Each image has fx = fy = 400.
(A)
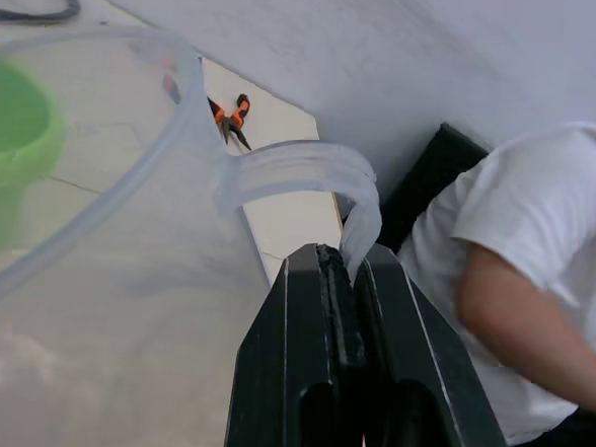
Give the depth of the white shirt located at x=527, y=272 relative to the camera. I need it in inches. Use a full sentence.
The estimated depth of the white shirt located at x=527, y=272 from the camera is 18.7 in.
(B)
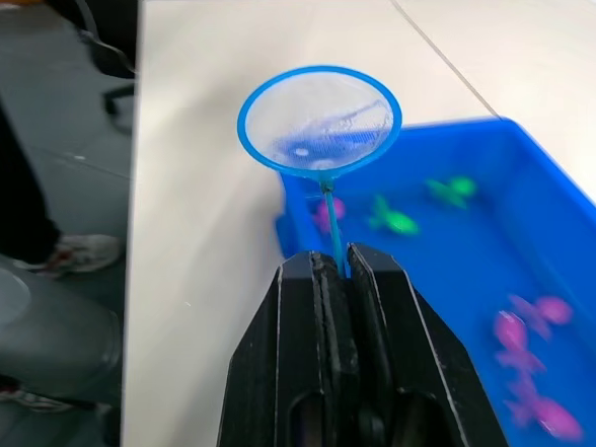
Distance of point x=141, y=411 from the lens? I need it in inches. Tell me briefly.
Point x=141, y=411 lies at roughly 9.0 in from the camera.
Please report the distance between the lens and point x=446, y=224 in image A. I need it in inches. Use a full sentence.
The camera's distance to point x=446, y=224 in image A comes out to 23.7 in.
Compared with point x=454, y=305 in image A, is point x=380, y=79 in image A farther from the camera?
Yes.
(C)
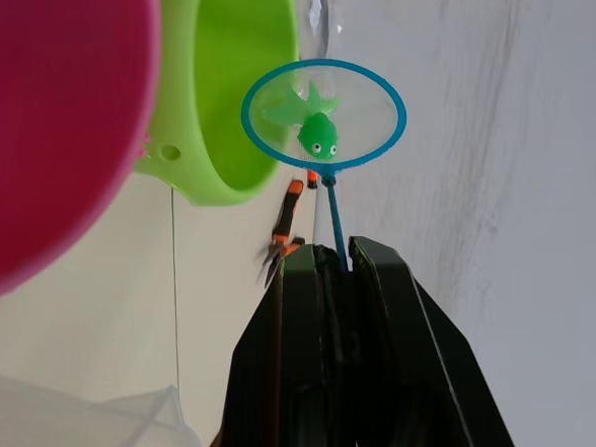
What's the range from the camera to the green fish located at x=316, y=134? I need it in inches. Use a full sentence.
From where the picture was taken, the green fish located at x=316, y=134 is about 6.8 in away.
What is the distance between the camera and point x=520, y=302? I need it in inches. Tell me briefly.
Measured from the camera, point x=520, y=302 is 23.1 in away.
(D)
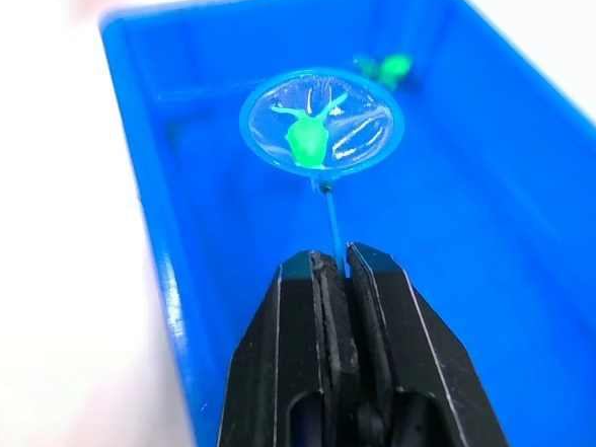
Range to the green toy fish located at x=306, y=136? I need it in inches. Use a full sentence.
The picture puts the green toy fish located at x=306, y=136 at a depth of 6.9 in.
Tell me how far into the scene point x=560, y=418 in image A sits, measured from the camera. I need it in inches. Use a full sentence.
Along the camera's viewing axis, point x=560, y=418 in image A is 23.4 in out.
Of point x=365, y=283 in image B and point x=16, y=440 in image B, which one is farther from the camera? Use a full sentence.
Ranking point x=16, y=440 in image B and point x=365, y=283 in image B by depth, the farther comes out as point x=16, y=440 in image B.
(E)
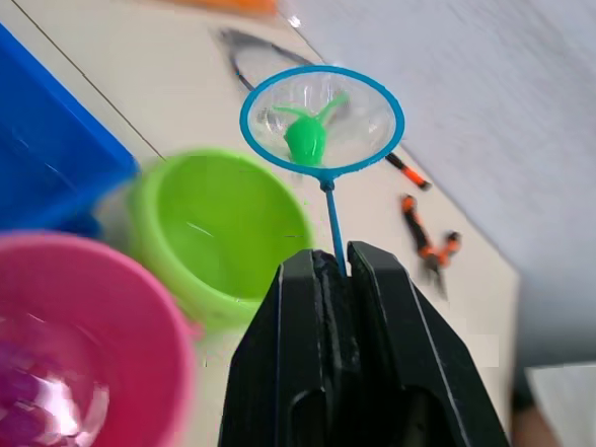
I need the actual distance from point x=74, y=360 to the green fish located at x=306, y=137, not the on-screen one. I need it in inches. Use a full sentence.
Between point x=74, y=360 and the green fish located at x=306, y=137, the distance is 6.2 in.
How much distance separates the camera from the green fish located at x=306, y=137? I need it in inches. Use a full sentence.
The green fish located at x=306, y=137 sits 6.8 in from the camera.
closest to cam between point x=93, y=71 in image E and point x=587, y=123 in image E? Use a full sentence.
Of point x=93, y=71 in image E and point x=587, y=123 in image E, nearest the camera position is point x=93, y=71 in image E.
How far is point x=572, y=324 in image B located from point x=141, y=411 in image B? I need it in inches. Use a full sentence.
Between point x=572, y=324 in image B and point x=141, y=411 in image B, the distance is 10.7 in.
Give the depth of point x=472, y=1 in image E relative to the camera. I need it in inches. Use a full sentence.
Along the camera's viewing axis, point x=472, y=1 in image E is 21.8 in out.
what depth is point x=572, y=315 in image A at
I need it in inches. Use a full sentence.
Point x=572, y=315 in image A lies at roughly 21.5 in from the camera.
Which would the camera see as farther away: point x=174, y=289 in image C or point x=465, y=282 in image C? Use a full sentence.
Given point x=174, y=289 in image C and point x=465, y=282 in image C, the farther one from the lens is point x=465, y=282 in image C.
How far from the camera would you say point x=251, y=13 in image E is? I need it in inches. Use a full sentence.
Point x=251, y=13 in image E lies at roughly 22.4 in from the camera.
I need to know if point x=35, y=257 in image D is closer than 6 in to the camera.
No.
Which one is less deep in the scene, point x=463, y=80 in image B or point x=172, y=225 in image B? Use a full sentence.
For point x=463, y=80 in image B versus point x=172, y=225 in image B, closer to the camera is point x=172, y=225 in image B.
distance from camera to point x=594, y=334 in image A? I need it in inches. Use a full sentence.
The camera's distance to point x=594, y=334 in image A comes out to 21.8 in.
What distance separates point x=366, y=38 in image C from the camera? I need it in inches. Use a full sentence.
Seen from the camera, point x=366, y=38 in image C lies at a depth of 21.7 in.
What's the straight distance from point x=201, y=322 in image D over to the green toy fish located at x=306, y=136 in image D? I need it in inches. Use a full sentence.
From point x=201, y=322 in image D to the green toy fish located at x=306, y=136 in image D it is 3.6 in.
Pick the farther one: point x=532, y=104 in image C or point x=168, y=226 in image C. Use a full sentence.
Of point x=532, y=104 in image C and point x=168, y=226 in image C, the one sitting further away is point x=532, y=104 in image C.
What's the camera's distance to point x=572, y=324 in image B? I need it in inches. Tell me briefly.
The depth of point x=572, y=324 in image B is 10.1 in.
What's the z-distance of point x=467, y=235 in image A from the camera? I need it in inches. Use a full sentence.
Point x=467, y=235 in image A appears at a camera distance of 20.5 in.
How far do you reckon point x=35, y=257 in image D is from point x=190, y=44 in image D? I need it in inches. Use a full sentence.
Point x=190, y=44 in image D lies at a distance from point x=35, y=257 in image D of about 5.8 in.
